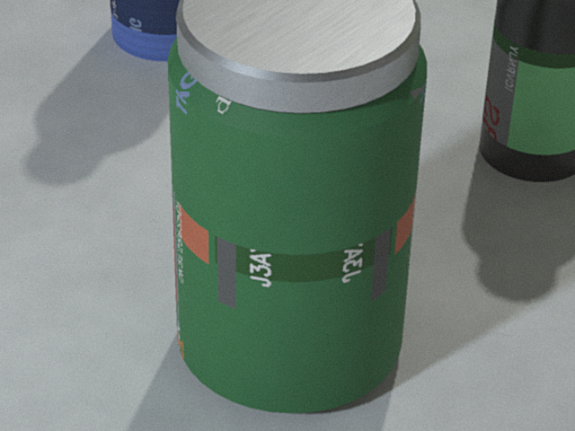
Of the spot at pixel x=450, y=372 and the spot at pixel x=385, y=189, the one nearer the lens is the spot at pixel x=385, y=189.
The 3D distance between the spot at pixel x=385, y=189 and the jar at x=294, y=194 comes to 3.3 cm.
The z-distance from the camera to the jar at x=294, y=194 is 48.1 cm.
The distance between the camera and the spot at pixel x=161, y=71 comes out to 72.2 cm.
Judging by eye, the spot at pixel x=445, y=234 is 63.3 cm from the camera.
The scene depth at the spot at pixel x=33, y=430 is 54.3 cm.
